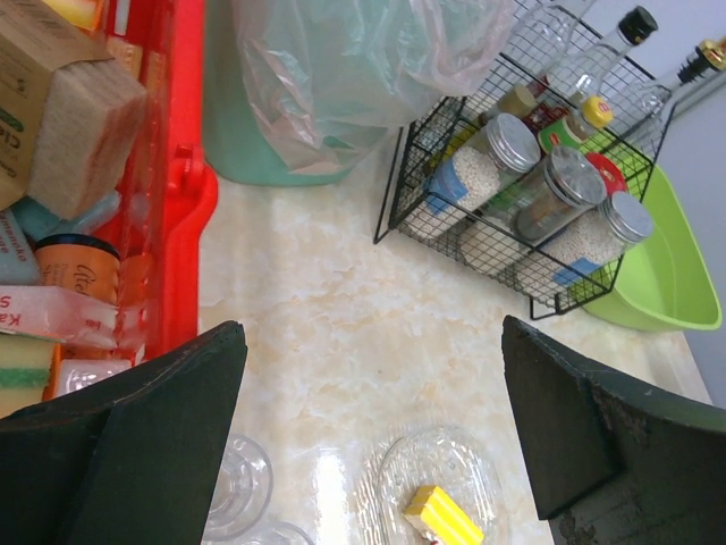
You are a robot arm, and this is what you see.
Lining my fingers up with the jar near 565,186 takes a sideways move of 18 centimetres right.
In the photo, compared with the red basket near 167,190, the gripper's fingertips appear lower.
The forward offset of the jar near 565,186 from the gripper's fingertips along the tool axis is 24 centimetres.
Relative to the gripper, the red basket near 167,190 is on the left.
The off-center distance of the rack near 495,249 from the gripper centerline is 14 centimetres right.
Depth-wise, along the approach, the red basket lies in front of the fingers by 5 centimetres.
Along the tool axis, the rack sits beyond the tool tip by 25 centimetres.
